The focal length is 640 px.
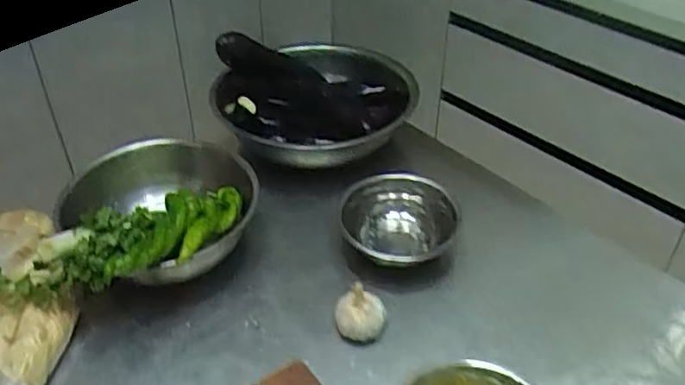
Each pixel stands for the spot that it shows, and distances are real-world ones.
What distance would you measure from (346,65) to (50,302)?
0.616 metres

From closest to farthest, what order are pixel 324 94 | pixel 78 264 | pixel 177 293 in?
pixel 78 264 < pixel 177 293 < pixel 324 94

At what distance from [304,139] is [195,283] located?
0.274 m

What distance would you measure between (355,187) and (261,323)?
254mm

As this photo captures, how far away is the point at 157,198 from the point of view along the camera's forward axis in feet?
3.010

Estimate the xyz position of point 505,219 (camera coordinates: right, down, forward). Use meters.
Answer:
(0.283, 0.047, 1.108)

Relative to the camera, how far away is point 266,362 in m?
0.744

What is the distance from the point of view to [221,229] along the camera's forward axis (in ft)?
2.769

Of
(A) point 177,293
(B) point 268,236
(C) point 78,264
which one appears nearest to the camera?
(C) point 78,264

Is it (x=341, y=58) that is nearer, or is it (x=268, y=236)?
(x=268, y=236)

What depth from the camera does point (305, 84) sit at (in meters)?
1.124

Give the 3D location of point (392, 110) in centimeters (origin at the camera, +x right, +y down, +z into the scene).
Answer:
(8.6, -14.3, 110.8)

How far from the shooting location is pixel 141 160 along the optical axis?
2.948 ft

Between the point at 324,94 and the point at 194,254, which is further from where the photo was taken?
the point at 324,94

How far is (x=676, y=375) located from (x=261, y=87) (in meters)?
0.797

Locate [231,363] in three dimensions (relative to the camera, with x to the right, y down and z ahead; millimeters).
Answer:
(-129, 199, 740)

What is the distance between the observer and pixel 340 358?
74.1 centimetres

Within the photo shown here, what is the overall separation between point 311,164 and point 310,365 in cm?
35.3

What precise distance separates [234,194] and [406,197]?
0.805 feet

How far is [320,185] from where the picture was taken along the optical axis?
98.5 centimetres

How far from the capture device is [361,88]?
1091 mm

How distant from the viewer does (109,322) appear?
785 millimetres
